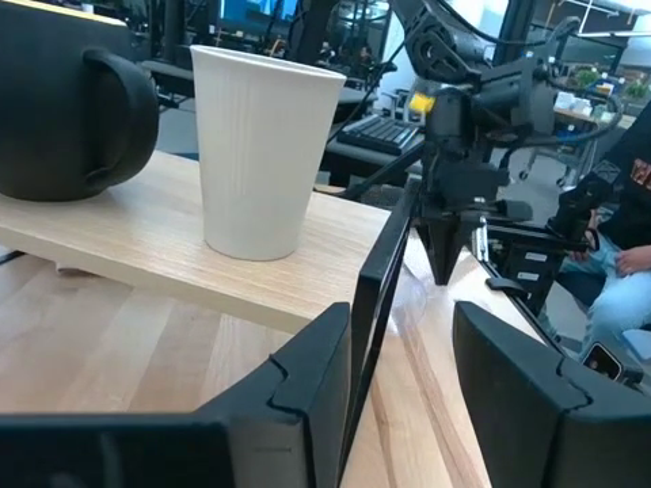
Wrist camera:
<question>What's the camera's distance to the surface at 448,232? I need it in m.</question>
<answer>0.462 m</answer>
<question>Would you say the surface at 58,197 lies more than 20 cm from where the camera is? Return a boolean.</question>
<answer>true</answer>
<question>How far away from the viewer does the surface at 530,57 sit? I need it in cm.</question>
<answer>40.9 cm</answer>
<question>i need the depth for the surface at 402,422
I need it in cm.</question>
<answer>36.5 cm</answer>
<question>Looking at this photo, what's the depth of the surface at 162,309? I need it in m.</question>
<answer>0.460 m</answer>
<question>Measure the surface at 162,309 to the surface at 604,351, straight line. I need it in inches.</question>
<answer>17.7 in</answer>
